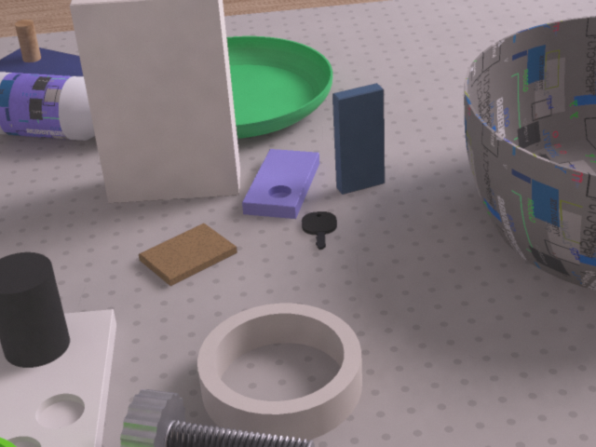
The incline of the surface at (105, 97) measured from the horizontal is 90°.
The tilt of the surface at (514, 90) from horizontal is 80°.
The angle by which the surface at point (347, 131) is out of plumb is 0°.
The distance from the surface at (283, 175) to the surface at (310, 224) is 0.062m.
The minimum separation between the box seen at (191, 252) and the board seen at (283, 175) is 0.033m.
